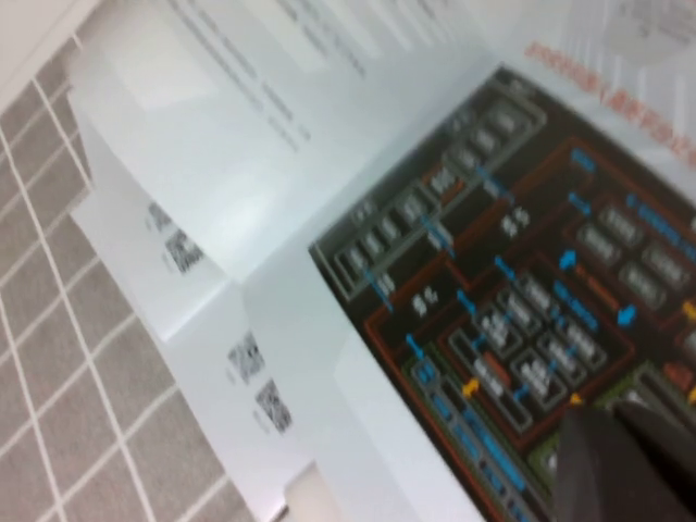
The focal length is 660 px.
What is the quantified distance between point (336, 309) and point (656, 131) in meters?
0.117

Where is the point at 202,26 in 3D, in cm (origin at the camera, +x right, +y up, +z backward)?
(-5.8, 10.1, -26.9)

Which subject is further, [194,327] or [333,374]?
[194,327]

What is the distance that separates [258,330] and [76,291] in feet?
0.405

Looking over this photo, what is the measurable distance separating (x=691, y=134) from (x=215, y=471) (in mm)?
193

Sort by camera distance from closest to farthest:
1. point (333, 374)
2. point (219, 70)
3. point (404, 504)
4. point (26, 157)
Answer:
point (404, 504)
point (333, 374)
point (219, 70)
point (26, 157)

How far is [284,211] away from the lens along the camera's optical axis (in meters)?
0.263

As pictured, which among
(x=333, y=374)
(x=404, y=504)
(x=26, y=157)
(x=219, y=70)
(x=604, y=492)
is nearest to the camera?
(x=604, y=492)

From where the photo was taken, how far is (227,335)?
26.4 cm

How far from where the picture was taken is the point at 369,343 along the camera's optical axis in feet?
0.724

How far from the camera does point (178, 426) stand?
260mm

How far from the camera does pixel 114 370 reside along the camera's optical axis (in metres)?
0.292

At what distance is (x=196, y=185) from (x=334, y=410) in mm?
111

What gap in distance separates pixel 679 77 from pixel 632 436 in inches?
5.68

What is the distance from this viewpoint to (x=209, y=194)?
0.268 meters

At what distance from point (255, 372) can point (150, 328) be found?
6.7cm

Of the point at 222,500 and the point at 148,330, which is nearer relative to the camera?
the point at 222,500

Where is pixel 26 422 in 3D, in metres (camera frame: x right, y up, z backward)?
(-0.149, -0.068, -0.309)

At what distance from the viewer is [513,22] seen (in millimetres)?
245

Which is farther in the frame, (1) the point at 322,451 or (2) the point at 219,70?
(2) the point at 219,70

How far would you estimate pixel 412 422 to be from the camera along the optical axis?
0.653 ft

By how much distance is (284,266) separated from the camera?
0.850 feet

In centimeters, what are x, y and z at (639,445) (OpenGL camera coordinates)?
(4.4, -2.5, -10.0)
